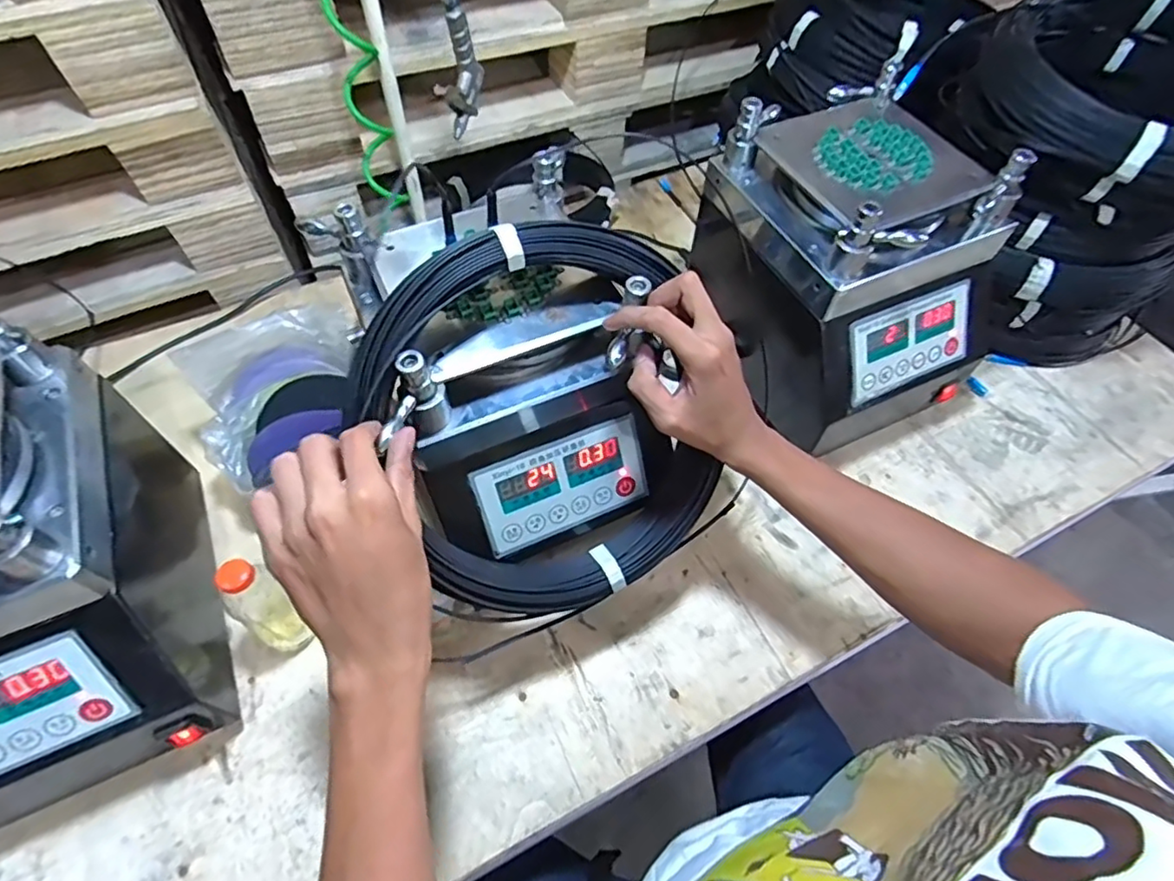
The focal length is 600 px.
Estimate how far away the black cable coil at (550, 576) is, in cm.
48.6
